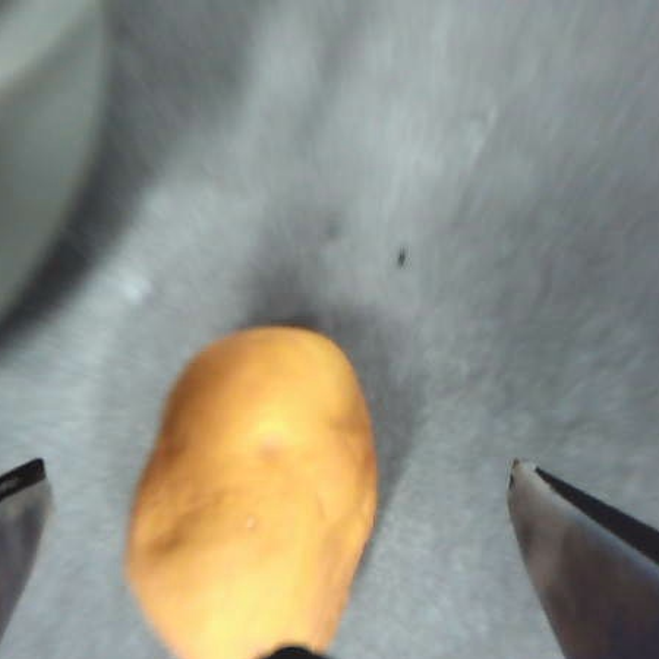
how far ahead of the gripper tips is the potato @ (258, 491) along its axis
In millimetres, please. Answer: 7 millimetres forward.
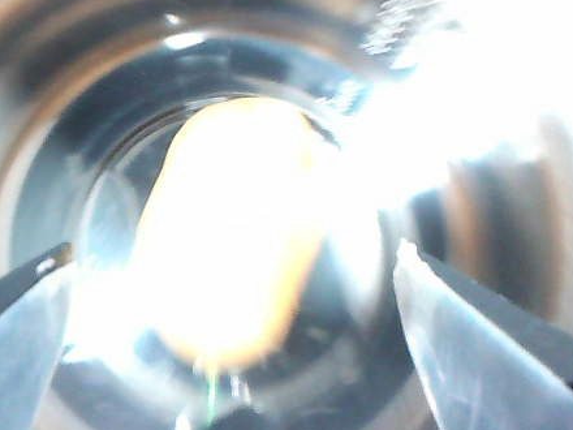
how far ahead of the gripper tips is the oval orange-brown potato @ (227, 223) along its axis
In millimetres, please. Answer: 52 millimetres forward.
